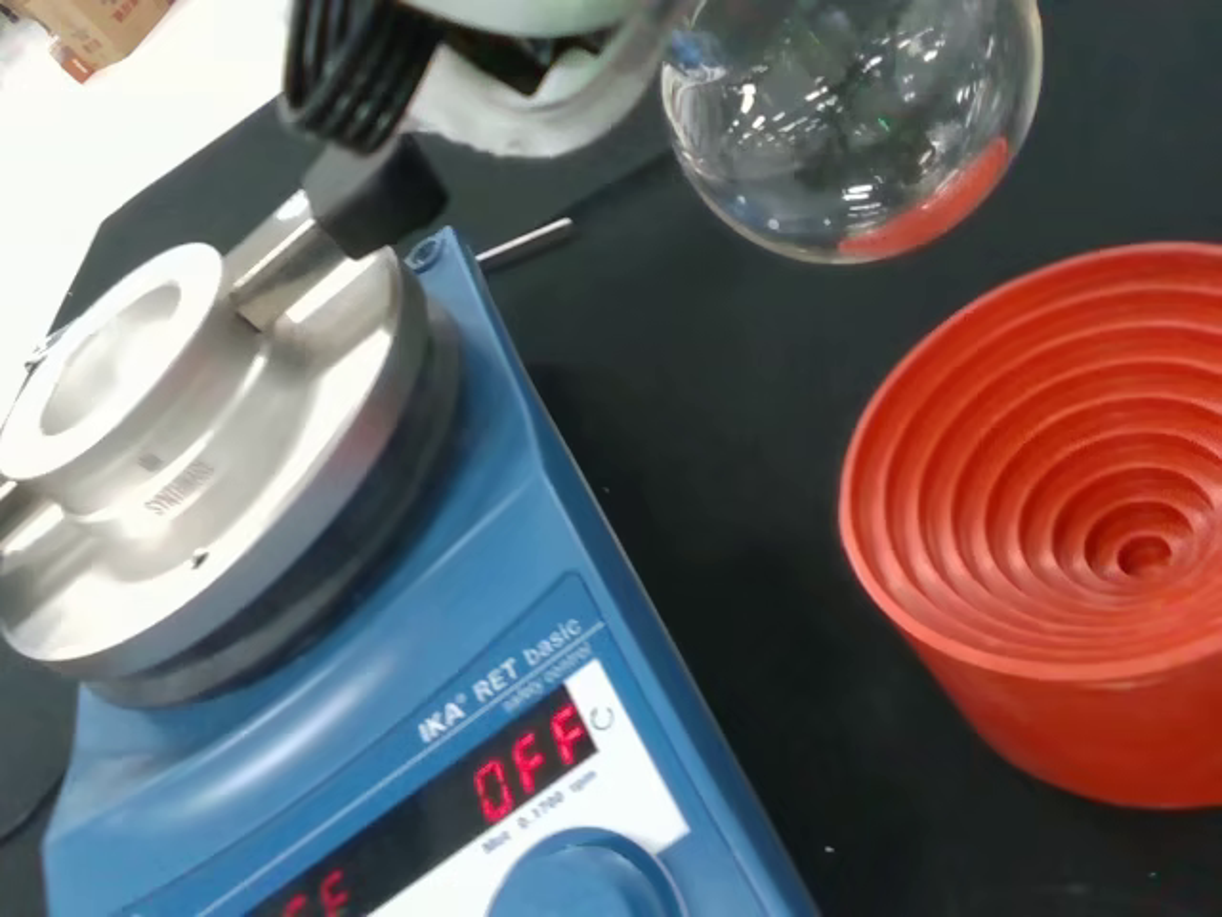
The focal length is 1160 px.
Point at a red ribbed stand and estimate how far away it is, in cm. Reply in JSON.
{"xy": [1033, 482], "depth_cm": 23.6}
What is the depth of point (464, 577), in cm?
26.5
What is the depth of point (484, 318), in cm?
33.6
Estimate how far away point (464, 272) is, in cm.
35.8
